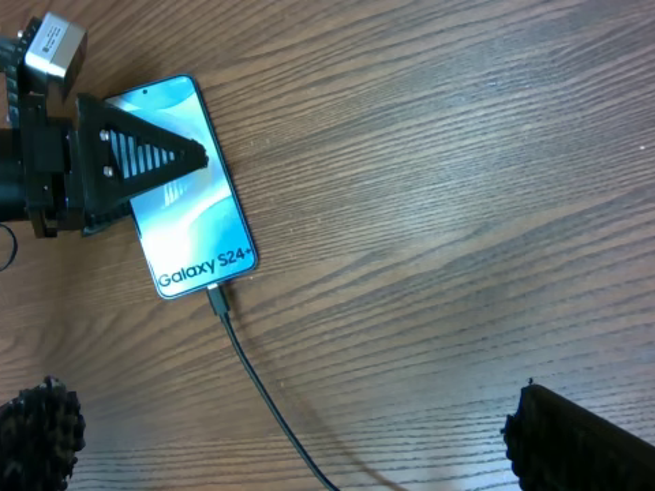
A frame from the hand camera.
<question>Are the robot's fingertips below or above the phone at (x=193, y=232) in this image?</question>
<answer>The robot's fingertips appear below the phone at (x=193, y=232) in the image.</answer>
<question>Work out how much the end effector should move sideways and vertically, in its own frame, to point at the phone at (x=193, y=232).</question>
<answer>It's 8.3 cm to the left and 5.8 cm down in the gripper's frame.</answer>
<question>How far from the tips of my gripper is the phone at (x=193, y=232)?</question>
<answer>My estimate: 25.1 cm.</answer>
